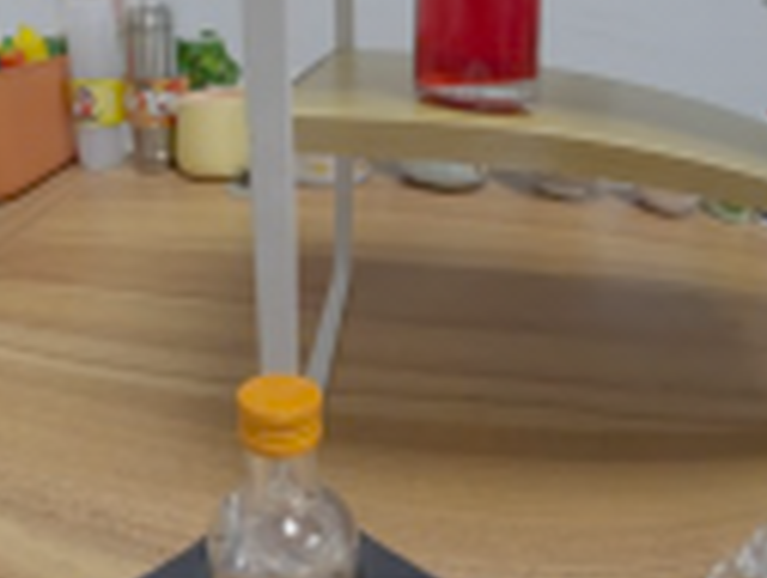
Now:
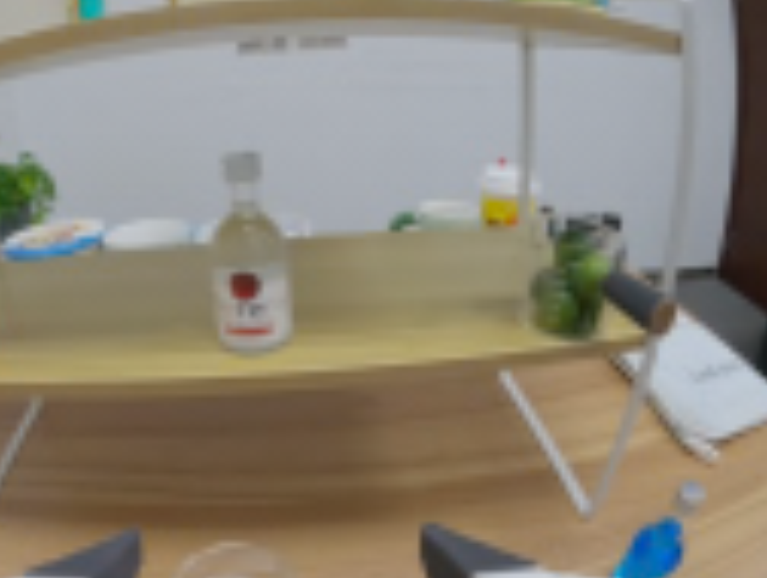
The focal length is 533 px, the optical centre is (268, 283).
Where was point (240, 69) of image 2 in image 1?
out of view
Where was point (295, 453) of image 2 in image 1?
[705, 372]
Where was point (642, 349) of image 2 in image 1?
out of view
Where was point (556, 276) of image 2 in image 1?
out of view
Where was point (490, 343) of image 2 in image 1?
out of view
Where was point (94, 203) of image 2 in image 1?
hidden
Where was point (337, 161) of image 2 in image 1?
hidden
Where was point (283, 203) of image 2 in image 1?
hidden
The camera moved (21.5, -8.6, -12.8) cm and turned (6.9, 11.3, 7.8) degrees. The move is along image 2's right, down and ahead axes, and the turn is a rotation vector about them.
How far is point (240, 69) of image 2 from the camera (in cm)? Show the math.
In image 1: out of view, so can't triangulate
Depth by eye ~ 191.4 cm
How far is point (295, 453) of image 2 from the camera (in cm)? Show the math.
In image 1: (705, 372)
Lens distortion: too large to triangulate
Depth by eye ~ 42.7 cm
